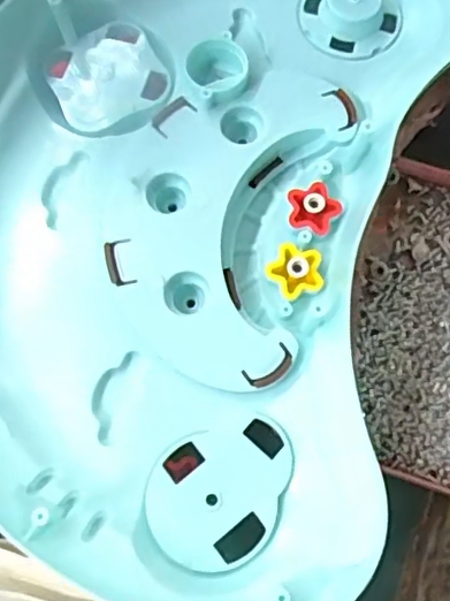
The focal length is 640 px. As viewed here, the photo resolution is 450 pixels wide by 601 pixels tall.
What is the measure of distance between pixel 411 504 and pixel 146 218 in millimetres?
186

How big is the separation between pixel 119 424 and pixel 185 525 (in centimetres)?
5.1

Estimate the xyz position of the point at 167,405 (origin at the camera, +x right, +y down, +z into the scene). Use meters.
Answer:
(-0.025, 0.045, 0.277)

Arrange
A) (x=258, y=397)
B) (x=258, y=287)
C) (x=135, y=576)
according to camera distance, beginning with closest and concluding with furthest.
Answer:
(x=135, y=576) < (x=258, y=397) < (x=258, y=287)

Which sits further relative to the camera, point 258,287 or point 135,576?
point 258,287

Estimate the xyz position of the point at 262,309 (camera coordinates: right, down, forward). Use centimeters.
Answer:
(1.8, 0.4, 30.1)

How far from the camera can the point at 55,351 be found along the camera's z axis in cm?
28.3

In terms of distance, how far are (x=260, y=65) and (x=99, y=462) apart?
205mm

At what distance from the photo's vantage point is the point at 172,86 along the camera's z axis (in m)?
0.315

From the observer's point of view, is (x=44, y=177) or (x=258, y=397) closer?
(x=258, y=397)

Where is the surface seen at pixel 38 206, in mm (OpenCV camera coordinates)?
(-87, -44, 302)

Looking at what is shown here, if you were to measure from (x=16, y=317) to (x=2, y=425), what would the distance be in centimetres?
4.7

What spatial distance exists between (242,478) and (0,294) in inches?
5.18

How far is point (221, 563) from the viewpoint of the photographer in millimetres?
258

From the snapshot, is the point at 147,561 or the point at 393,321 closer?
the point at 147,561

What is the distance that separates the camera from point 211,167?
30.8 centimetres

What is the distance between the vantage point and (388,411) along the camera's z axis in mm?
309

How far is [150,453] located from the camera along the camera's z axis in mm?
272

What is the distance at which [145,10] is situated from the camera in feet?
1.066

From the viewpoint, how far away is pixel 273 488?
26.6 cm

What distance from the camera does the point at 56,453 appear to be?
271 mm

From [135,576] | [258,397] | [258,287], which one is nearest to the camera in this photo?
[135,576]

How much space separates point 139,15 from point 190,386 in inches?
7.50
